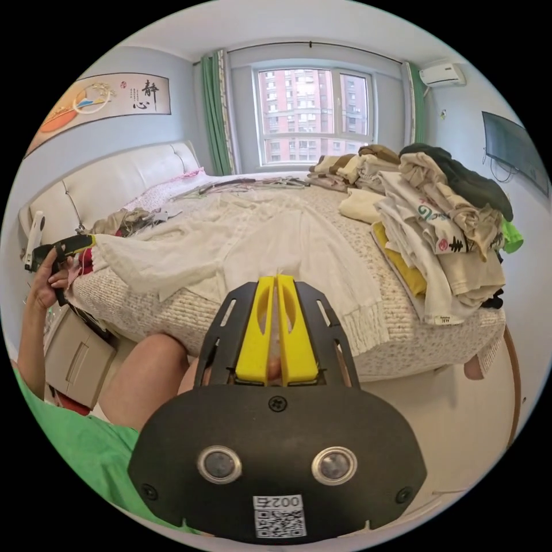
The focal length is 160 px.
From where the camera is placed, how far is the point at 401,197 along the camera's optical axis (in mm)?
291

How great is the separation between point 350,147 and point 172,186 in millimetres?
2631

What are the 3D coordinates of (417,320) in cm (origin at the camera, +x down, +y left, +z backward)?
(8.4, -29.0, -25.4)

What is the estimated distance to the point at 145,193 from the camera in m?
1.006

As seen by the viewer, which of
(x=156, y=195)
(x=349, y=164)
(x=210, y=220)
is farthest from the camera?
(x=156, y=195)

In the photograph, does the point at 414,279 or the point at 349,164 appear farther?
the point at 349,164

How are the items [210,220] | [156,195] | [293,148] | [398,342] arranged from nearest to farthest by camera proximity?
[398,342], [210,220], [156,195], [293,148]

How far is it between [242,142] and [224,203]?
220.0 centimetres

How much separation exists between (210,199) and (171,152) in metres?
1.190

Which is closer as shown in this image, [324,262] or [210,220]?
[324,262]

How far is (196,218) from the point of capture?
63.0cm

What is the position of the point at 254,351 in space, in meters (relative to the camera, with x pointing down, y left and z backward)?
(0.032, 0.010, -0.068)

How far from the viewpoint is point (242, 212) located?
25.82 inches

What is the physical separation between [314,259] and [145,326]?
19.68 inches

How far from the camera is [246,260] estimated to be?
396 mm

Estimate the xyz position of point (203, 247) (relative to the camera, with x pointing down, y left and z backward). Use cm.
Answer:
(-9.8, 22.3, -45.0)

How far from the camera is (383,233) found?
1.317 feet

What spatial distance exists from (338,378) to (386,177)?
19.97 inches

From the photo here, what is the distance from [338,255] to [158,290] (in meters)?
0.461

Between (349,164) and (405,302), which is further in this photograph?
(349,164)

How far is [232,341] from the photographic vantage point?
0.231 ft

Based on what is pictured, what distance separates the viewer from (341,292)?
0.972 ft

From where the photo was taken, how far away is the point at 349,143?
1.891m
